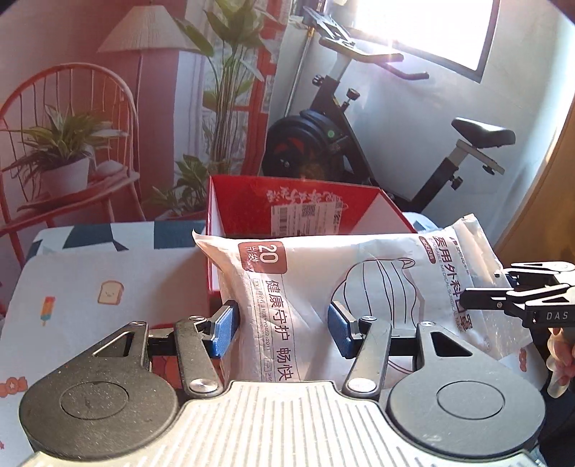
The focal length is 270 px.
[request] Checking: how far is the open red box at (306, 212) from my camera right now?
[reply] 46.8 cm.
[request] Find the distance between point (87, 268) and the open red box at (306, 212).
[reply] 39.3 cm.
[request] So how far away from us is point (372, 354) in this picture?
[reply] 7.5 cm.
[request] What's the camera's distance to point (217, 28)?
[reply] 56.0 cm.
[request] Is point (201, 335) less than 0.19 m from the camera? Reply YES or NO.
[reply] YES.
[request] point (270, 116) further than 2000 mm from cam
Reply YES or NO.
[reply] NO.
